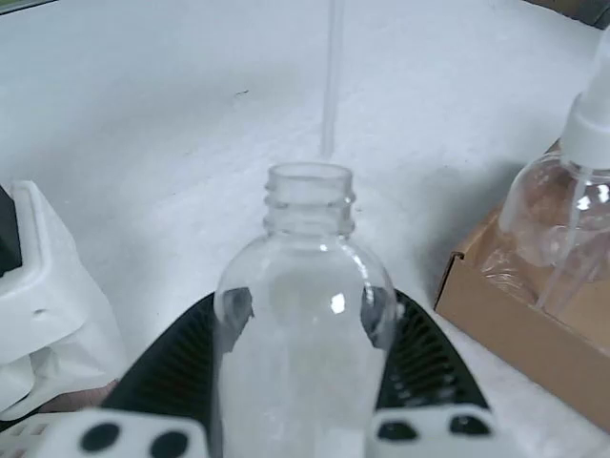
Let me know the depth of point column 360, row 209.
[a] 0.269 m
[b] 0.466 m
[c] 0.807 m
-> a
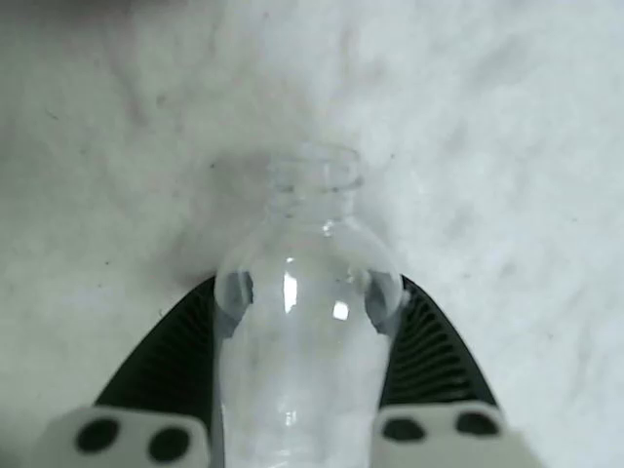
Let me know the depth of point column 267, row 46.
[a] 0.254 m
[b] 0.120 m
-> b
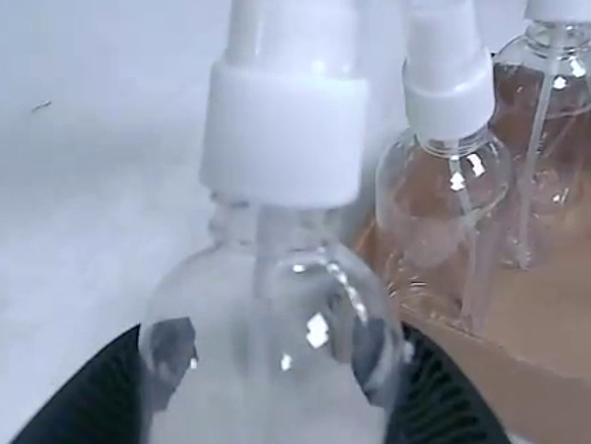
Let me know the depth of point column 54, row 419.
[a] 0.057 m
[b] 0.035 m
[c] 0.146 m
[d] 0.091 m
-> d
